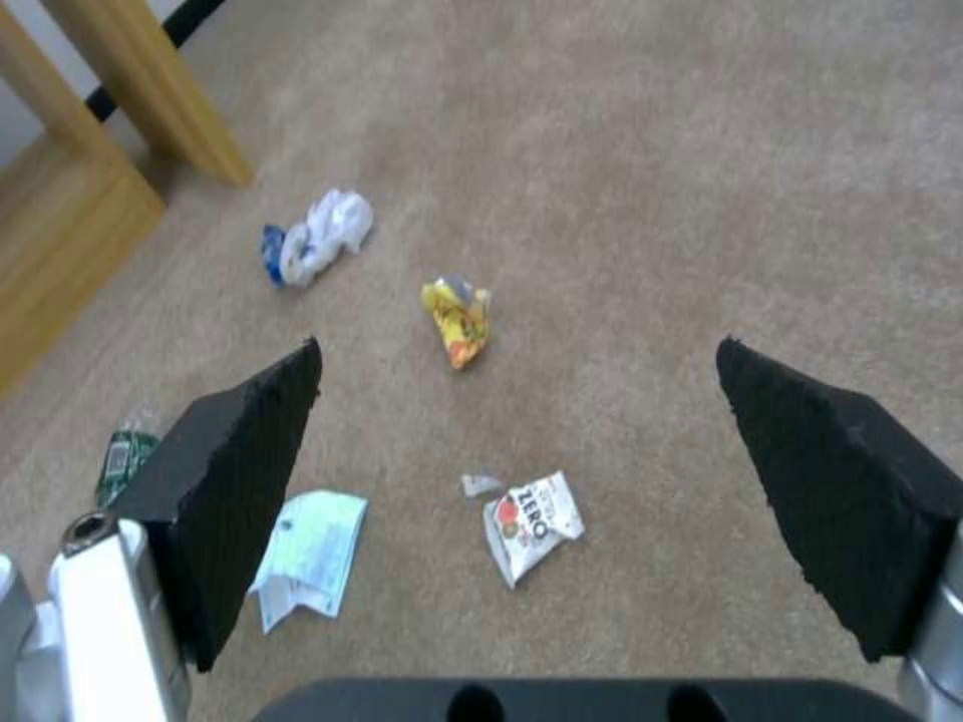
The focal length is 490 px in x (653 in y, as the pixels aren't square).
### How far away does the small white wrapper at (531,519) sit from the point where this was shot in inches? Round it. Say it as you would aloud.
sixteen inches

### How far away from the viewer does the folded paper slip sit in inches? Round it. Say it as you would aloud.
eighteen inches

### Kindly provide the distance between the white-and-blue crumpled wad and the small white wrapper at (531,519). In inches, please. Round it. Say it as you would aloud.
sixteen inches

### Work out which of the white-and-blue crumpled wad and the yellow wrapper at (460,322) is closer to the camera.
the yellow wrapper

